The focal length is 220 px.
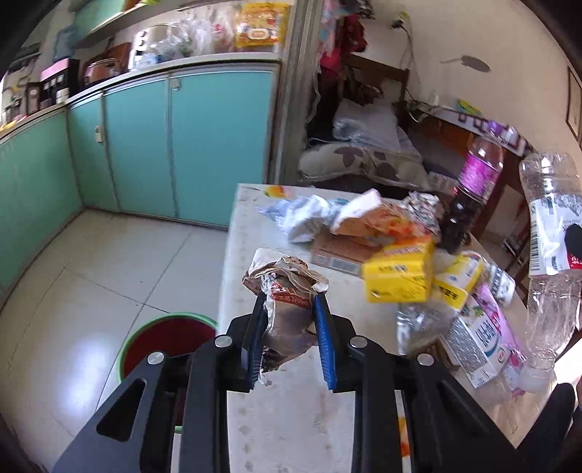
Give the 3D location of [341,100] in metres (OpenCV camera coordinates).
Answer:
(0.241, -0.696, 0.894)

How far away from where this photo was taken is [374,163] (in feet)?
2.24

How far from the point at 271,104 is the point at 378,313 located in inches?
27.71

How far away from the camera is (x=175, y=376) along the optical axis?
63 mm

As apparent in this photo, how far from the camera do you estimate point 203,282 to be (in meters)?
0.77

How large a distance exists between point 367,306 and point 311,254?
0.318 feet

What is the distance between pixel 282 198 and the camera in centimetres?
37.6

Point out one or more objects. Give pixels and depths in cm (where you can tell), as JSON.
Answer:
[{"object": "bottle", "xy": [549, 233]}, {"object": "round bin", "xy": [162, 321], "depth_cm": 38.5}, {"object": "yellow box", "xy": [400, 277], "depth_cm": 16.7}]

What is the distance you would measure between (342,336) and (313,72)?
524mm

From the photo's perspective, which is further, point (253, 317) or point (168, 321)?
point (168, 321)

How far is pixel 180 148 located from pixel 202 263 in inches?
18.67

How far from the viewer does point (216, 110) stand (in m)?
0.66

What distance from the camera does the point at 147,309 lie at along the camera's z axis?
63.3 cm

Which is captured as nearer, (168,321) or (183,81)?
(168,321)

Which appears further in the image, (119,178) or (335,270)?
(119,178)

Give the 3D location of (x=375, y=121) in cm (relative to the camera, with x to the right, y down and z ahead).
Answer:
(33.0, -48.6, 73.9)

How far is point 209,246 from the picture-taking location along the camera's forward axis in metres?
0.92

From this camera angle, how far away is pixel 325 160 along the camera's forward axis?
0.70 m
